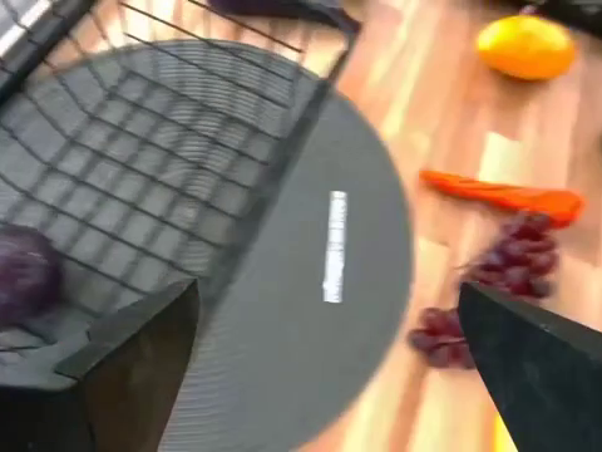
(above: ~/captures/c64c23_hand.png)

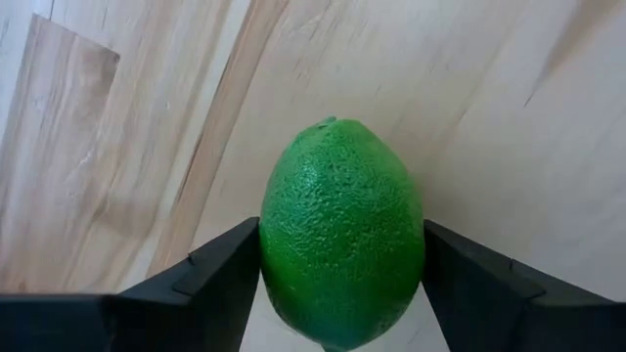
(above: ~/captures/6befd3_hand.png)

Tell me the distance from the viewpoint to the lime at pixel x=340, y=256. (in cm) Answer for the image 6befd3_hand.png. 7.6 centimetres
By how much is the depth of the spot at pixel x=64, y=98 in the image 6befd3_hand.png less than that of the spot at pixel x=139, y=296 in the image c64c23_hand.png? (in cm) 16.6 centimetres
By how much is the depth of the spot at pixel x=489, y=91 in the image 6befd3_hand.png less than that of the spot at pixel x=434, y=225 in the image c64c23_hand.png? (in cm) 25.2 centimetres
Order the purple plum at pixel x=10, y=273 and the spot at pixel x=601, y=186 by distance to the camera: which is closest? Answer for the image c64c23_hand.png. the purple plum at pixel x=10, y=273
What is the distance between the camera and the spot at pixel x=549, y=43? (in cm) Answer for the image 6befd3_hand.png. 10.5 centimetres
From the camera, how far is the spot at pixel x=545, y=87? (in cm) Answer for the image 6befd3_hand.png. 10.8 centimetres
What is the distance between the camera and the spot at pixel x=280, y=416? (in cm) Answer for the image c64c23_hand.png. 28.5 centimetres
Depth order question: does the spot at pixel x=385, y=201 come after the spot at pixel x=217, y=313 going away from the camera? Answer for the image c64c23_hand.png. yes
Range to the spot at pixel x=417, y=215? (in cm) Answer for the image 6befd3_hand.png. 8.6 centimetres
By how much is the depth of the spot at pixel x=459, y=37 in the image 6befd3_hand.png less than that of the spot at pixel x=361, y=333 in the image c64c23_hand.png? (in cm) 20.6 centimetres
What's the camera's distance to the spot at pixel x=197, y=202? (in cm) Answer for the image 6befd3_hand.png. 13.4 centimetres
